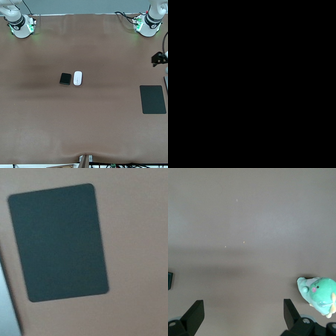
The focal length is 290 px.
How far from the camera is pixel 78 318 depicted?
0.578 metres

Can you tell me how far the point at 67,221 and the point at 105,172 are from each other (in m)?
0.113

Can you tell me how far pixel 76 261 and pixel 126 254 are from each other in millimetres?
95

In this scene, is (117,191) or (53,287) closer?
(117,191)

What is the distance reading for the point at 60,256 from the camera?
1.854 feet

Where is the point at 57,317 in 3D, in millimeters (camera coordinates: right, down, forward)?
(-52, 133, 584)

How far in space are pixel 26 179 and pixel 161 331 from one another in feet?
1.268

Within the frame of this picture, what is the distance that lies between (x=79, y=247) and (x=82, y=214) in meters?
0.061

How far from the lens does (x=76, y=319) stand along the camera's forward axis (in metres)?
0.579

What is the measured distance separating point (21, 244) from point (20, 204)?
2.91 inches

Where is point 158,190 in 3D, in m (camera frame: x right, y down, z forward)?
(0.135, -0.111, 0.524)

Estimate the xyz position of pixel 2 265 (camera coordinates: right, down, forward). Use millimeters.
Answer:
(-155, 29, 587)

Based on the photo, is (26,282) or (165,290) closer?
(165,290)

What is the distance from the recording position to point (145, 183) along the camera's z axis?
52.6 cm

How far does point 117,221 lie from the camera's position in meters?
0.542

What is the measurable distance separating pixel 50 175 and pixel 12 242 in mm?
146

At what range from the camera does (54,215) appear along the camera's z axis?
55.6 cm

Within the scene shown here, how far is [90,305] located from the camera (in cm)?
57.0

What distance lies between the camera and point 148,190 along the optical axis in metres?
0.527

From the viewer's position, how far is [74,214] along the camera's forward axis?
0.550m
